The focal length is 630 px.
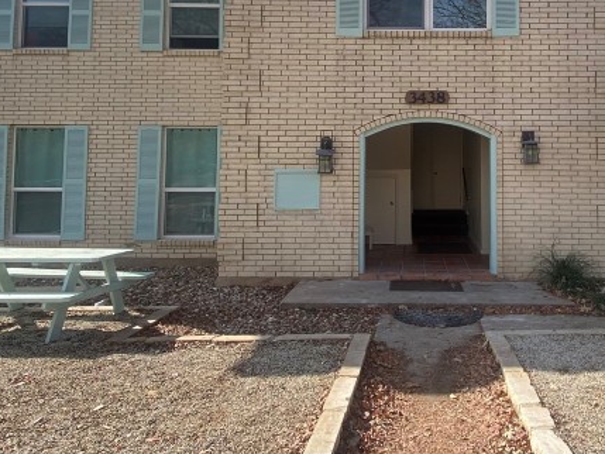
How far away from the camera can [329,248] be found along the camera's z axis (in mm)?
9017

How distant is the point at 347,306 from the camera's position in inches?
307

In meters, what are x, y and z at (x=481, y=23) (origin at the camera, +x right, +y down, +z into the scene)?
(2.56, -2.91, 8.47)

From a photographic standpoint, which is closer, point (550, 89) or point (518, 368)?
point (518, 368)

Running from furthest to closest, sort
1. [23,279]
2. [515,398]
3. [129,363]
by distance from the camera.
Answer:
[23,279]
[129,363]
[515,398]

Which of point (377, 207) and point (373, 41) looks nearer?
point (373, 41)

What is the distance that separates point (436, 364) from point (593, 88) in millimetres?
4792

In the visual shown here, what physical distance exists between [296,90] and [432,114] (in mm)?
1930

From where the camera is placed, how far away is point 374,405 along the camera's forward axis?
16.6 ft

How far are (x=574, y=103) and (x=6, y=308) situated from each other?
25.3 feet

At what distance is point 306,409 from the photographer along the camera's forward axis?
16.0ft

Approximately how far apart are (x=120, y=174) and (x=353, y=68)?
4.77 meters

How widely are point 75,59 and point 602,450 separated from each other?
33.9ft

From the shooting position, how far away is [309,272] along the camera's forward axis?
29.8 feet

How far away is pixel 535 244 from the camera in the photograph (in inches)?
335

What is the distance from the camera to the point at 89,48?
1133 cm

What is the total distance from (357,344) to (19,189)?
25.9 ft

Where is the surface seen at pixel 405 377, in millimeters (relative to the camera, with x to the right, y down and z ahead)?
(921, 1247, 5620)

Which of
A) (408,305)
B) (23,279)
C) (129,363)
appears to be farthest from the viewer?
(23,279)

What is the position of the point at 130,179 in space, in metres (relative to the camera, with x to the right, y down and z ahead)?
(-2.80, -0.89, 11.41)

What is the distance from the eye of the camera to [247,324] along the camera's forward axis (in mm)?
7346

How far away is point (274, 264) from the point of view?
914 centimetres

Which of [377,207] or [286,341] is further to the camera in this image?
[377,207]
